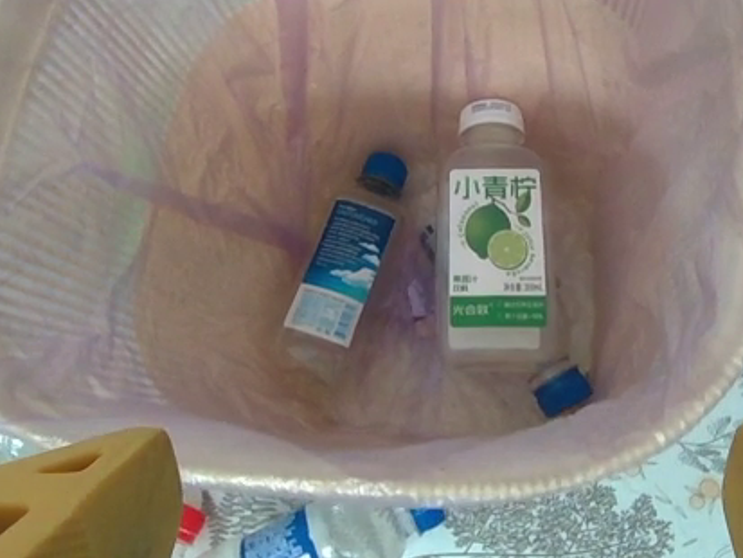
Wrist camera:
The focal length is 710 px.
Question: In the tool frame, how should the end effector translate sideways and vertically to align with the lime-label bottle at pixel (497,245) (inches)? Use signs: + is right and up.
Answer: (1.1, -4.9)

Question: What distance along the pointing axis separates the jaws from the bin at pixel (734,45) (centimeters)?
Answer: 15.4

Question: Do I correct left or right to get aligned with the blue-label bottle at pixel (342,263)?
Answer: left

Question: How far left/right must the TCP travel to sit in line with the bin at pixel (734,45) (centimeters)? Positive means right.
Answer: 9.0

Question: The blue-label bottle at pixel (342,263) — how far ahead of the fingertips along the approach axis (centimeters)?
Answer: 30.2

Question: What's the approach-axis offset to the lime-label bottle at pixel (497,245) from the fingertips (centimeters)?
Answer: 27.6

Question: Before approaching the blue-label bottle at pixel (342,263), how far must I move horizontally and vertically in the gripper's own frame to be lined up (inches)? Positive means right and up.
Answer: (-2.5, -6.0)

